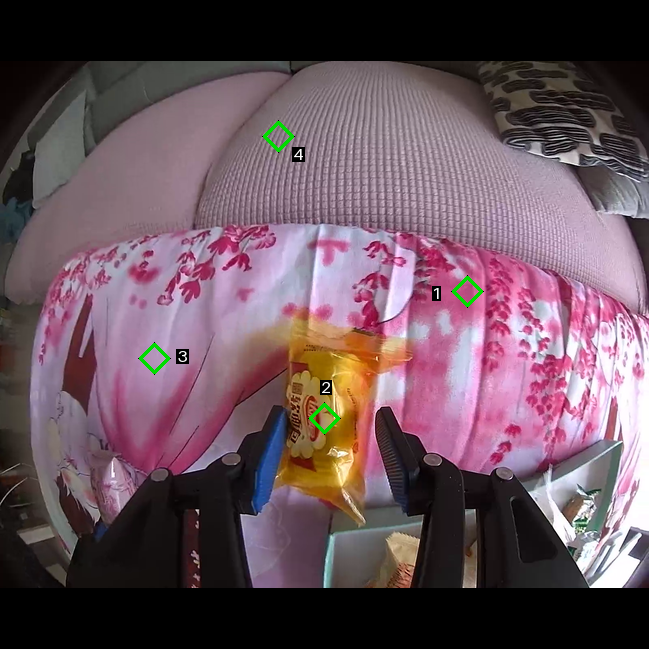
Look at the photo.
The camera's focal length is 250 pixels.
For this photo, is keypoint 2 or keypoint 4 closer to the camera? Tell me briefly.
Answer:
Of the two, keypoint 2 and keypoint 4, the one nearest the camera is keypoint 2.
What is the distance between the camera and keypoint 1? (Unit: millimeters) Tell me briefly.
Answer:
The camera is separated from keypoint 1 by 156 mm.
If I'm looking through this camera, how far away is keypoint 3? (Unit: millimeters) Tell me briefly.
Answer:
Keypoint 3 has a depth from the camera of 162 mm.
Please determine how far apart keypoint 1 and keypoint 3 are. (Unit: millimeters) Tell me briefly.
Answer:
The distance of keypoint 1 from keypoint 3 is about 242 mm.
